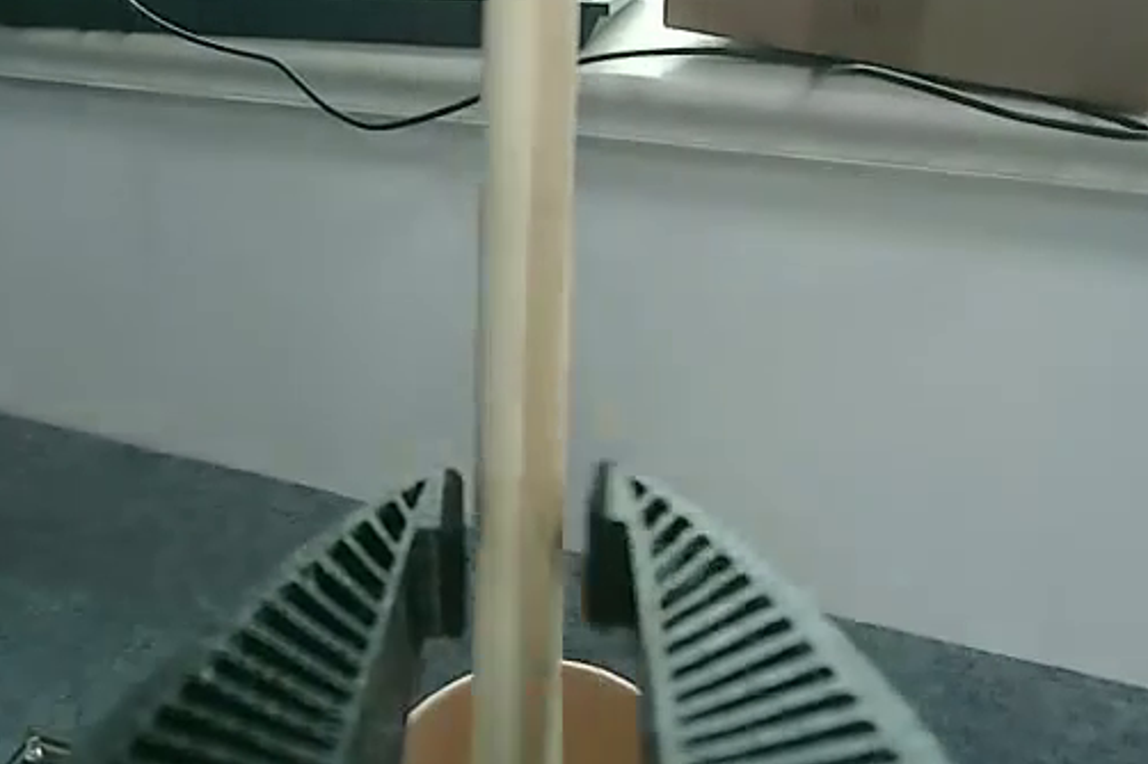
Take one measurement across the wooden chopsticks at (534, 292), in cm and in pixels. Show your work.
Physical size ≈ 1.0 cm
Opposite edges: (483, 291), (570, 293)
Size in pixels = √((570 − 483)² + (293 − 291)²) = 87 px
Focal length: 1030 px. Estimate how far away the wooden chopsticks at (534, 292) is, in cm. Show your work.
Depth = focal length × physical size ÷ size in pixels = 1030 × 1.0 ÷ 87 = 11.8 cm
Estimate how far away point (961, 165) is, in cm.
40.0
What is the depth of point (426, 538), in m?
0.114
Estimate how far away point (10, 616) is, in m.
0.536
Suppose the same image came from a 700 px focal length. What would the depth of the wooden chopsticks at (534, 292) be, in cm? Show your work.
Depth = focal length × physical size ÷ size in pixels = 700 × 1.0 ÷ 87 = 8.0 cm
